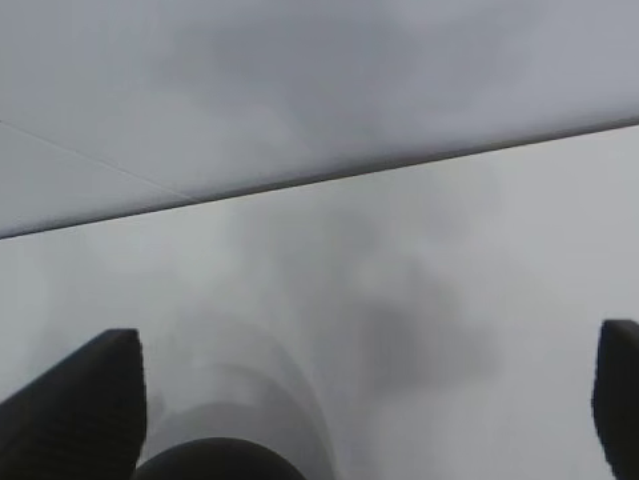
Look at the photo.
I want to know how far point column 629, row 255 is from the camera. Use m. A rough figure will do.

0.37m

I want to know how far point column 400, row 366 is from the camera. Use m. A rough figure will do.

0.39m

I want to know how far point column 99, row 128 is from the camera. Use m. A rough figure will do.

0.42m

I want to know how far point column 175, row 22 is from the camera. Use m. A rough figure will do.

0.34m

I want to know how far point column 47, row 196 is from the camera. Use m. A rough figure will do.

0.49m

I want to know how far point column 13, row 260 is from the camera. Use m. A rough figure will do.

0.51m

